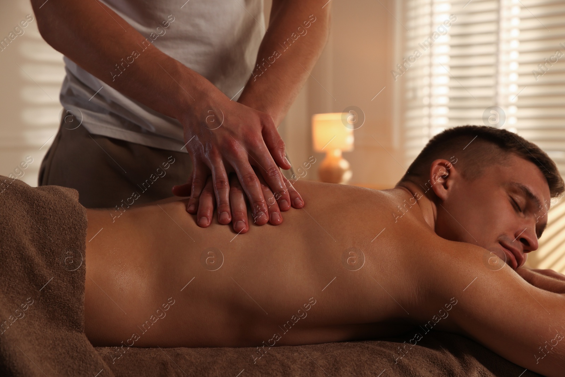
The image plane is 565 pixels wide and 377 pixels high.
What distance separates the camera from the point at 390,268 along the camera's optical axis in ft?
2.90

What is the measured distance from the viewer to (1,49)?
2.49m

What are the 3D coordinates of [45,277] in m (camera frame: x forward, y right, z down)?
(0.76, -0.40, 0.15)

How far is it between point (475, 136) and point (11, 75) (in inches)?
98.6

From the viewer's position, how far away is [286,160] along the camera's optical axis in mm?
1044

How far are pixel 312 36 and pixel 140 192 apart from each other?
68 cm

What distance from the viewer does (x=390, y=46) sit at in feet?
11.4

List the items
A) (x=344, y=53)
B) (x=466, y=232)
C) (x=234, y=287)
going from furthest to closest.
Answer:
(x=344, y=53)
(x=466, y=232)
(x=234, y=287)

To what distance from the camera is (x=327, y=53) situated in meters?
3.78

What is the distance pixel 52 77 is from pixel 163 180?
75.8 inches

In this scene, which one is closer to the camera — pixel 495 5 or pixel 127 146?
pixel 127 146

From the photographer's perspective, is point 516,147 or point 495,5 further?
point 495,5

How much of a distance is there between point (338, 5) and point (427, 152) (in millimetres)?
2732

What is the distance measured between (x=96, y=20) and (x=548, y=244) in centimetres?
255

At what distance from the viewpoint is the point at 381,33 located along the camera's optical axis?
3.49 m

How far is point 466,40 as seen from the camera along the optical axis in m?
3.12

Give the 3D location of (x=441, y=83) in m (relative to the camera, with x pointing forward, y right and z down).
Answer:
(3.26, 1.15, -0.76)

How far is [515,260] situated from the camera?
3.42 feet

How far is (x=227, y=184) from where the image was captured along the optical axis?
0.95 metres

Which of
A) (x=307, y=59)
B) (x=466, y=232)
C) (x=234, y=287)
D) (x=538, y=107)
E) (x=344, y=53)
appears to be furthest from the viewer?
(x=344, y=53)

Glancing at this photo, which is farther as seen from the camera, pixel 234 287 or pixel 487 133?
pixel 487 133

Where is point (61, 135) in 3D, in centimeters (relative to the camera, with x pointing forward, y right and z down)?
(131, -65, -15)

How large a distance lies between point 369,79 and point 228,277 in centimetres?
301
